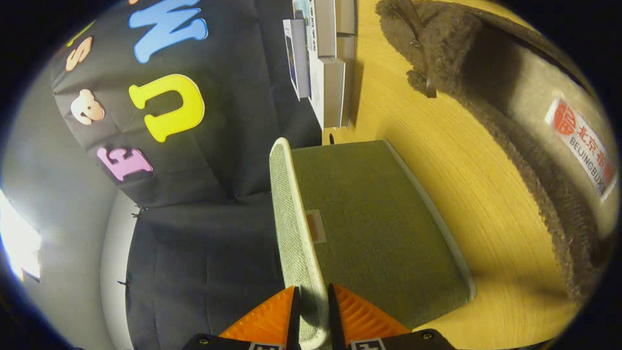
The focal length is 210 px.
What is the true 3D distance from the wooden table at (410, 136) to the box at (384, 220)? Around 0.14 m
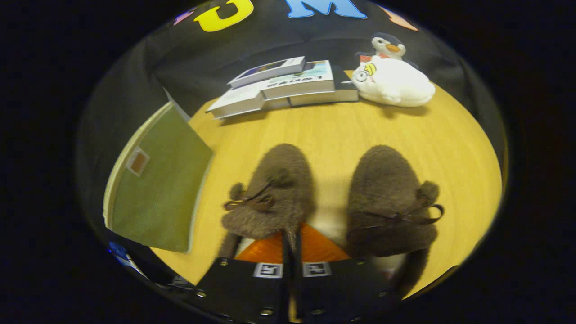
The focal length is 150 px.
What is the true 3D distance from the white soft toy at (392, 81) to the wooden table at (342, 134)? Around 0.17 m
